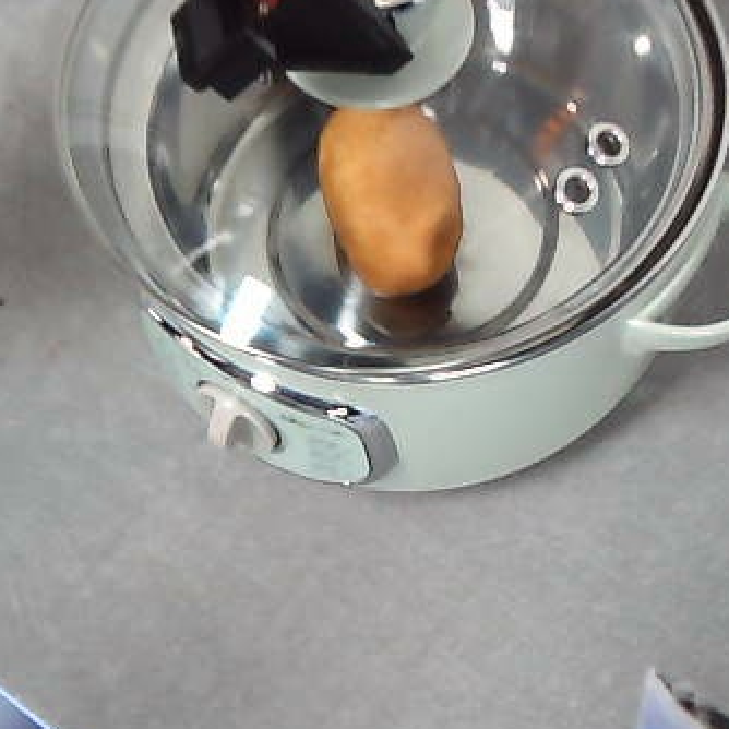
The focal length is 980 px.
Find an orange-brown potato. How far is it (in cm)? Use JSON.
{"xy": [391, 199], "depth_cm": 39.6}
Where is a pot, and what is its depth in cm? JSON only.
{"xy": [524, 409], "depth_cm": 37.9}
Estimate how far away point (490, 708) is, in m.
0.439
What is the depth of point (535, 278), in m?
0.454
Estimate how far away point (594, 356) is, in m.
0.366
